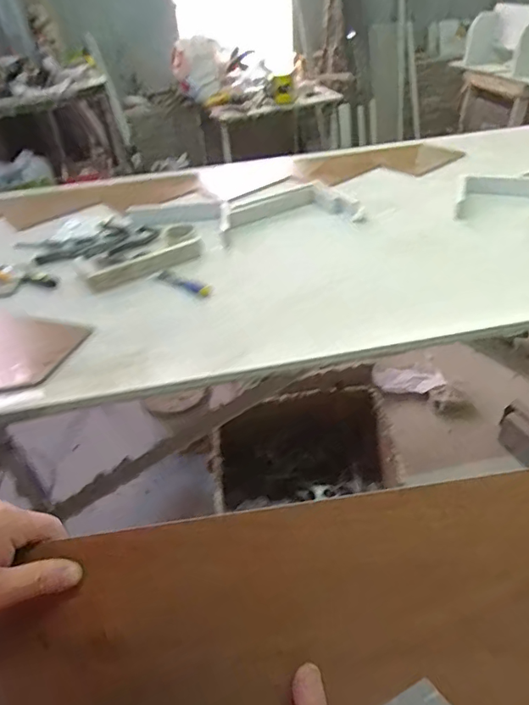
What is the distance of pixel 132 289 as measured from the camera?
1.25 meters

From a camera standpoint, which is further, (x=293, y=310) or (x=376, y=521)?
(x=293, y=310)

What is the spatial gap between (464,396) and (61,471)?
5.452 feet

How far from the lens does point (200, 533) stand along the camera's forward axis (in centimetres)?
37.4

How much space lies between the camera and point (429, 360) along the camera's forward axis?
7.140 ft

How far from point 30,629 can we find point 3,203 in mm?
1657

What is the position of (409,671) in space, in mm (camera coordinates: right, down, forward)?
(113, 247, 385)

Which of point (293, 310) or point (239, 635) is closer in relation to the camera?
point (239, 635)

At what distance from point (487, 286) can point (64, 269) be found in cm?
108.6

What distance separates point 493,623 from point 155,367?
29.89 inches

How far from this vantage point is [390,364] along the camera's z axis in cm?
221.2

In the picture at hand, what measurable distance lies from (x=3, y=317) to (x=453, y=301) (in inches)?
41.61

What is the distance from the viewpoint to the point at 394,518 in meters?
0.37

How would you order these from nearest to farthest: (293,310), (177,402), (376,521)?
(376,521) → (293,310) → (177,402)

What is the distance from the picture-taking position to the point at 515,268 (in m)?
1.19

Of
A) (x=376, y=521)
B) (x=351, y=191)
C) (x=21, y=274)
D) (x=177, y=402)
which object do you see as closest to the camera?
(x=376, y=521)

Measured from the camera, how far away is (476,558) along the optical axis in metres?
0.37

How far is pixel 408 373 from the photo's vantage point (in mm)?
2187

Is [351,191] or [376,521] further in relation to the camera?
[351,191]

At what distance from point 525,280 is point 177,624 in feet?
3.58

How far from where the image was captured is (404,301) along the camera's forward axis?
3.787 feet

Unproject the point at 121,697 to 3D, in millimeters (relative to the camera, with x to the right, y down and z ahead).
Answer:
(-116, 281, 404)

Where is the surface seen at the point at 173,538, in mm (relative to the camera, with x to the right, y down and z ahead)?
(-69, 141, 376)
